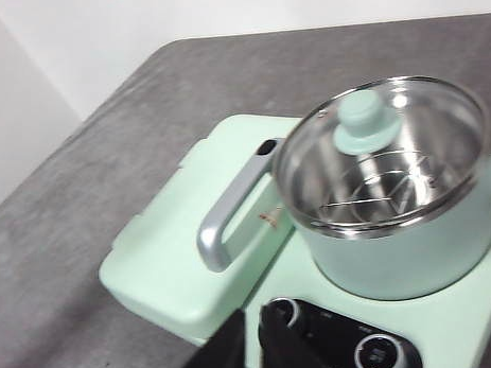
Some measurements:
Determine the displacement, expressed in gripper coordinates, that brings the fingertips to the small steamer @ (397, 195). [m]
Right: 0.117m, down: 0.057m, forward: 0.260m.
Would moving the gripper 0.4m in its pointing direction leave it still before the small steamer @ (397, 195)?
No.
